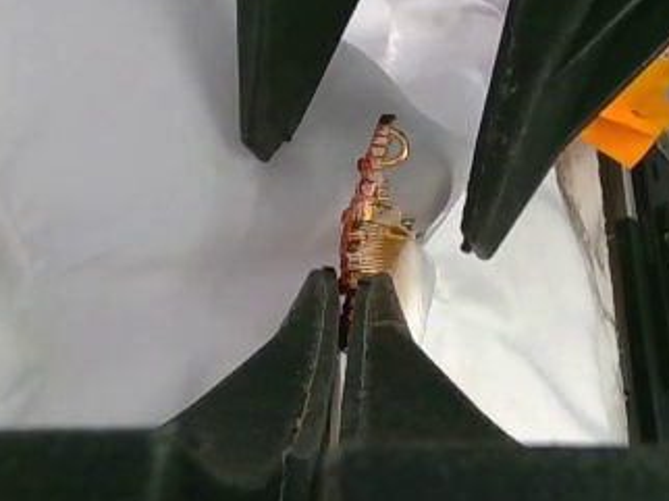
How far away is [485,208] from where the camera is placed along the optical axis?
0.154m

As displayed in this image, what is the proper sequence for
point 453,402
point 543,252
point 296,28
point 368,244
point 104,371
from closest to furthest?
1. point 453,402
2. point 368,244
3. point 296,28
4. point 104,371
5. point 543,252

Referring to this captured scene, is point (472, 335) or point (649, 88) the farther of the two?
point (649, 88)

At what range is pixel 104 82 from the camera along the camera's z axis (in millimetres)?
226

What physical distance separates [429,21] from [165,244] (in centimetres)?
16.3

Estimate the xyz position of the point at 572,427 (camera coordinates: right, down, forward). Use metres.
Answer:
(0.090, 0.066, 0.306)

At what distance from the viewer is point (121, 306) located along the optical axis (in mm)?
216

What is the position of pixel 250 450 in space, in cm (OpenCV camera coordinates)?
(-0.7, 1.7, 7.4)

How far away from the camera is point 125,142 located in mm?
224

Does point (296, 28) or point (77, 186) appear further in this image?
point (77, 186)

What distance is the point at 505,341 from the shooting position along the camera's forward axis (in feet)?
0.983

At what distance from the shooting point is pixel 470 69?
33.4 centimetres

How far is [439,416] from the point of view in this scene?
0.084m

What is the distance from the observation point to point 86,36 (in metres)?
0.228

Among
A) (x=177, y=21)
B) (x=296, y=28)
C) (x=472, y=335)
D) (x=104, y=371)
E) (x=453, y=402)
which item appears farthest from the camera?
(x=472, y=335)

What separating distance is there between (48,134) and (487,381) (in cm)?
16.8

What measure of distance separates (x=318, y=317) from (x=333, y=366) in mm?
18

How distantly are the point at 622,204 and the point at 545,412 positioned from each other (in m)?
0.243

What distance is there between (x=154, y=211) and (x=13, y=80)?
0.049 metres

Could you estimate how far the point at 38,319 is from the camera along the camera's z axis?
0.197m

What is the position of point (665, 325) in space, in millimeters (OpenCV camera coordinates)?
(192, 43, 463)

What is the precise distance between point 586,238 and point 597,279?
0.024 m

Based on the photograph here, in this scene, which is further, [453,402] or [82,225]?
[82,225]
